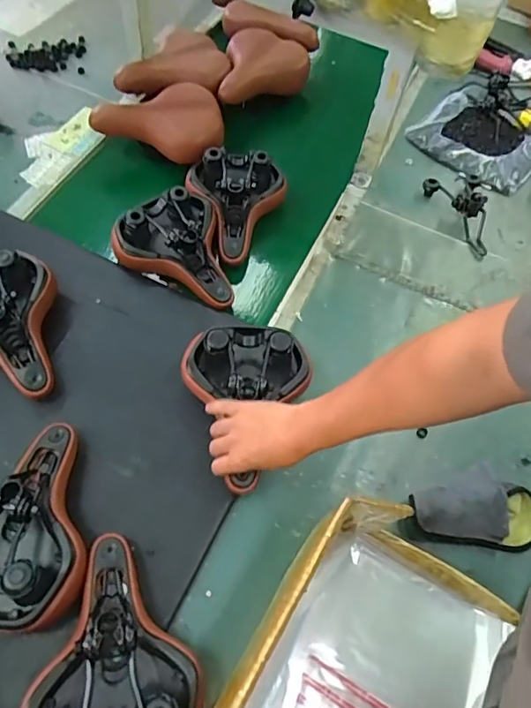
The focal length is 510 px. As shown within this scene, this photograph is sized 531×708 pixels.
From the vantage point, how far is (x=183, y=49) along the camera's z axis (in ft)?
3.664

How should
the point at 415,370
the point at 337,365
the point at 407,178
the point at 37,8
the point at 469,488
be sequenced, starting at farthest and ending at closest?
the point at 37,8
the point at 407,178
the point at 337,365
the point at 469,488
the point at 415,370

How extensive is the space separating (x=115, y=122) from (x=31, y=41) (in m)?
0.497

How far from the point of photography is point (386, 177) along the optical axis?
1076 millimetres

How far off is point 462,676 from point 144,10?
1265mm

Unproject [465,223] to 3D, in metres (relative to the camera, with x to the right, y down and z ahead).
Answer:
(0.392, -0.255, 1.006)

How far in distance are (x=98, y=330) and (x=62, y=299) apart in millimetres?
92

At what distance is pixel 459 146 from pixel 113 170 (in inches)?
29.79

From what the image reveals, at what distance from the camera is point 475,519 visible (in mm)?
716

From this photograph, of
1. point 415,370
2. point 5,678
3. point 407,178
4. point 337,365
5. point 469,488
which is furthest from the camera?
point 407,178

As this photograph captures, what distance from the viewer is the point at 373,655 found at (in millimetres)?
621

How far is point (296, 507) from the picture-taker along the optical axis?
2.434 feet

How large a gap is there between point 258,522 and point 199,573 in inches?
4.07

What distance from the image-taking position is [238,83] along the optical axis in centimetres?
106.8

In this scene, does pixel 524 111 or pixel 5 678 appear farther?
pixel 524 111

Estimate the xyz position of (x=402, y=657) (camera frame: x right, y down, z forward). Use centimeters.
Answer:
(16.6, 36.8, 62.2)

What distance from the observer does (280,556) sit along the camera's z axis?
2.332 ft

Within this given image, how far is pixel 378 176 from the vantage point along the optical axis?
3.505 ft

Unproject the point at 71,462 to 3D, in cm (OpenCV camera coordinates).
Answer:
(-26.7, 14.8, 70.4)

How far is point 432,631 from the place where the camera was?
63.2 cm

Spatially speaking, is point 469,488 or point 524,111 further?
point 524,111

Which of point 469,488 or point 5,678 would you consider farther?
point 469,488

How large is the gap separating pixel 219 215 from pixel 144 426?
0.409 meters
